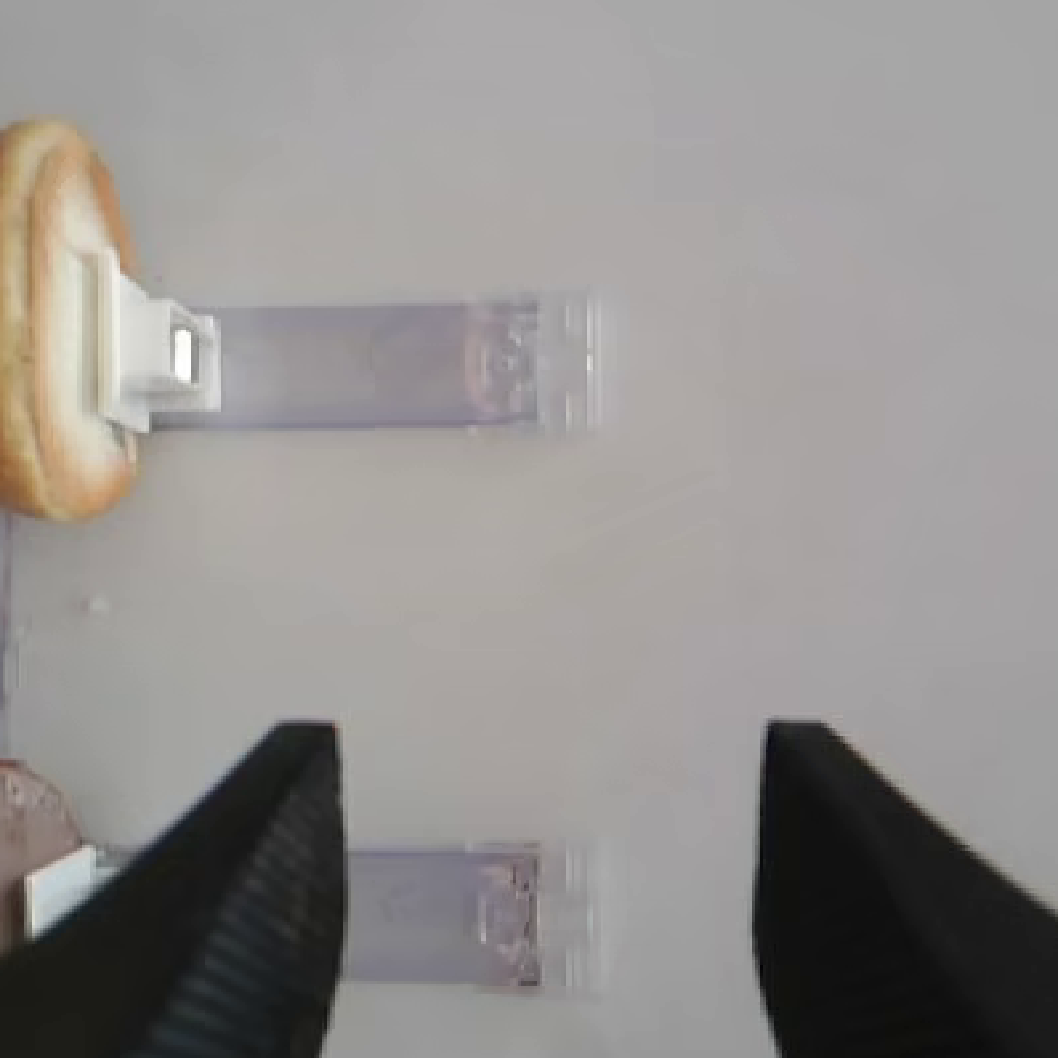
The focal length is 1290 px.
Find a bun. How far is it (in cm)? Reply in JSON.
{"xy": [33, 208], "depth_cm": 27.2}
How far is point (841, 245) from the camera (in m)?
0.35
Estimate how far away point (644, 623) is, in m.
0.35
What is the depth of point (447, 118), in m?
0.36
